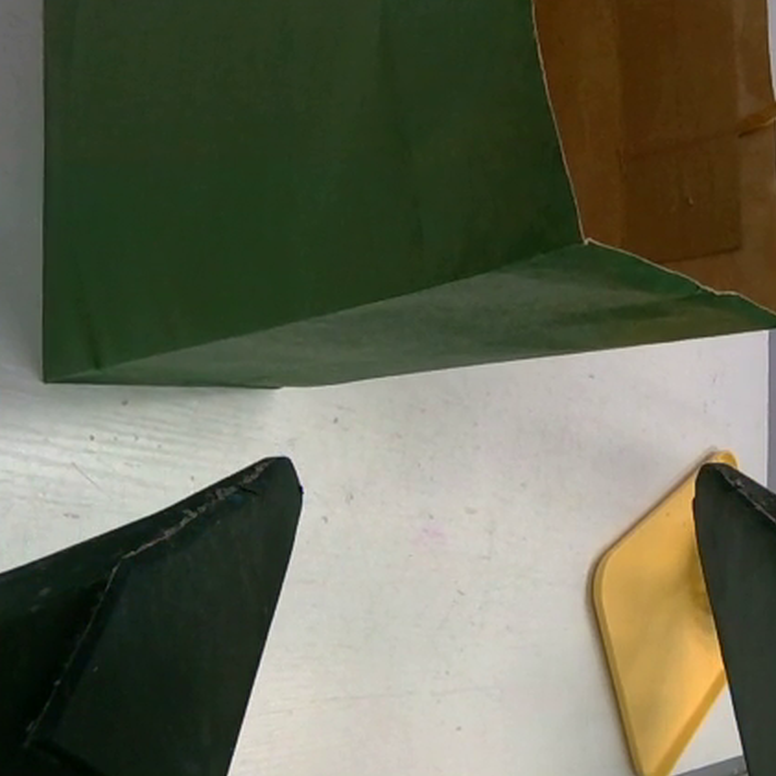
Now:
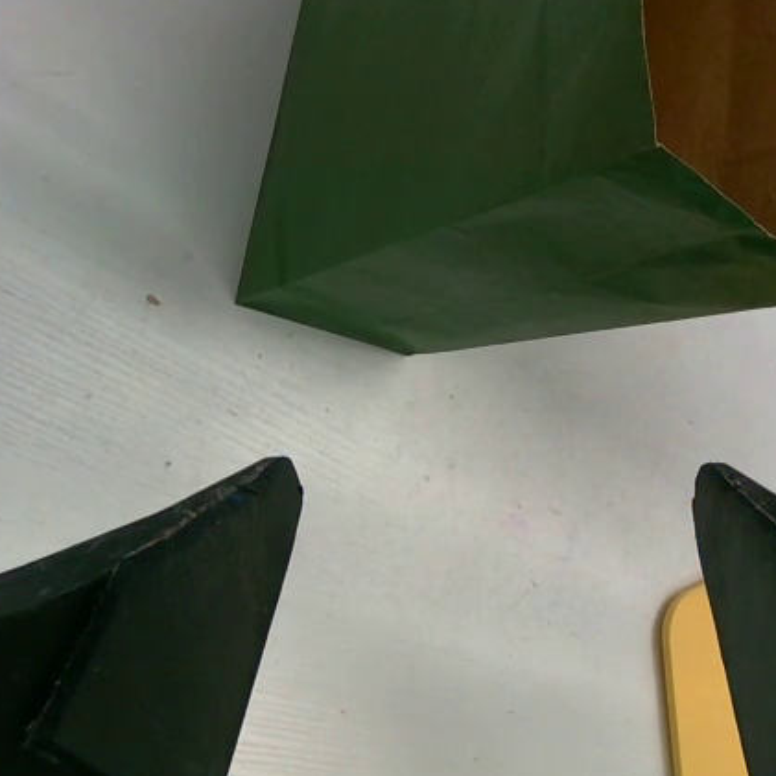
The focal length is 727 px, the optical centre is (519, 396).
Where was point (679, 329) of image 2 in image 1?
hidden
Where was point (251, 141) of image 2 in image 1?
[15, 167]
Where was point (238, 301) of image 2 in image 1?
[47, 380]
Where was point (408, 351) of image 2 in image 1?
[275, 386]
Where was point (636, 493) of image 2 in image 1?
[549, 465]
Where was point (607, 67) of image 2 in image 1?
[494, 121]
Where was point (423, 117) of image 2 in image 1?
[240, 158]
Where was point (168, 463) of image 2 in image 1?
hidden
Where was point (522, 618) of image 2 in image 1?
[454, 631]
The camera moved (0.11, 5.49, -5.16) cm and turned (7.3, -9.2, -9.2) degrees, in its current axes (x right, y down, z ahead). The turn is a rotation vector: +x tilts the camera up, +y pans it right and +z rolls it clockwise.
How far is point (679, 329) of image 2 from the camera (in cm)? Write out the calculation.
Same point in image 1: hidden, so can't triangulate
Depth ≈ 64.6 cm
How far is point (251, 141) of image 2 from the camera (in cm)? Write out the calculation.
Same point in image 1: (15, 167)
Lens distortion: small
Without the rotation = (15, 167) rotated by (-7.3, 9.2, 9.2) degrees = (215, 221)
Shift in y = 221 - 141 = 80 px
Pixels from centre = 221 - 396 = -175 px
Depth = (focal length × move down - pixels from centre × move ahead) / shift = (727 × 5.49 - (-175) × (-5.16)) / 80 = (3991.23 - 903) / 80 = 3088.23 / 80 = 38.6 cm
